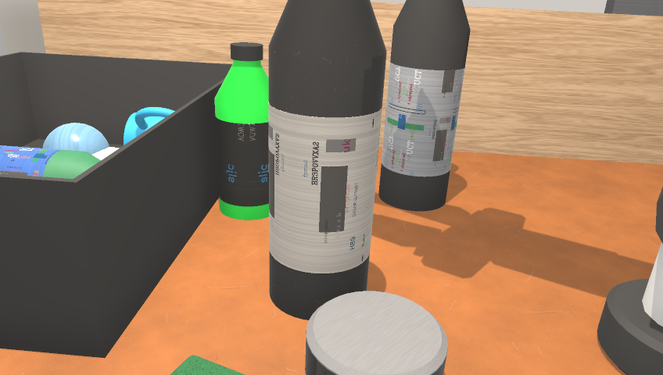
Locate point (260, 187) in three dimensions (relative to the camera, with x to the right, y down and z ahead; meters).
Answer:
(-0.069, 0.000, 0.496)

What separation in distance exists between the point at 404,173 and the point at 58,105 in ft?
1.564

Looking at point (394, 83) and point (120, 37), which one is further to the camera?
point (120, 37)

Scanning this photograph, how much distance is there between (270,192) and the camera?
0.350 meters

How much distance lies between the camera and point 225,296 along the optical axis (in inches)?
15.16

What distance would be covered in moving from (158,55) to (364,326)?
2.525 feet

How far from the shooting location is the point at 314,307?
14.10 inches

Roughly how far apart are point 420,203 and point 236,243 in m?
0.200

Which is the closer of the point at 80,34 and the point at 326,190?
the point at 326,190

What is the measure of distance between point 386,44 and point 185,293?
24.85 inches

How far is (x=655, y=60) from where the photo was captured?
862 millimetres

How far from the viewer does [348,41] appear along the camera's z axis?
29.3 centimetres

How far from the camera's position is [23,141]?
2.194 feet

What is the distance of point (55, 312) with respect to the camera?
308 mm

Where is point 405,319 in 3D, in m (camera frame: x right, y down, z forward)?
(0.046, 0.082, 0.312)

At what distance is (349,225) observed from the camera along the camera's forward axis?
1.112ft

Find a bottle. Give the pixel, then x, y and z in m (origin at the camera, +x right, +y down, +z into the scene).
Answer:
[243,135], at (-0.082, -0.048, 0.471)

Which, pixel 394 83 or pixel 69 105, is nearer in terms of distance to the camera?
pixel 394 83
